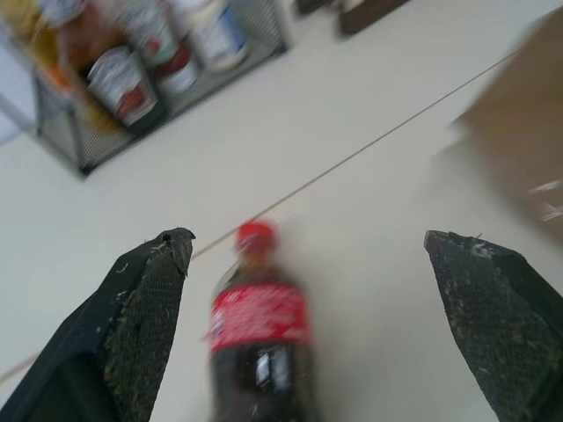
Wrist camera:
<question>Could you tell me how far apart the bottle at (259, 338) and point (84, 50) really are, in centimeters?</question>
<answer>approximately 36.1 centimeters</answer>
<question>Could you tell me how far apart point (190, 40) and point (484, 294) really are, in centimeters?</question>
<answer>approximately 44.1 centimeters</answer>
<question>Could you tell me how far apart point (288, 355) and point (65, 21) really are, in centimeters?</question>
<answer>approximately 39.3 centimeters</answer>
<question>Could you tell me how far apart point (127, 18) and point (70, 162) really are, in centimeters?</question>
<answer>approximately 18.1 centimeters</answer>
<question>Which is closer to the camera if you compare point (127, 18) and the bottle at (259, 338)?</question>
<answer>the bottle at (259, 338)</answer>
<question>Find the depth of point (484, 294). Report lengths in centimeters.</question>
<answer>approximately 7.4 centimeters</answer>
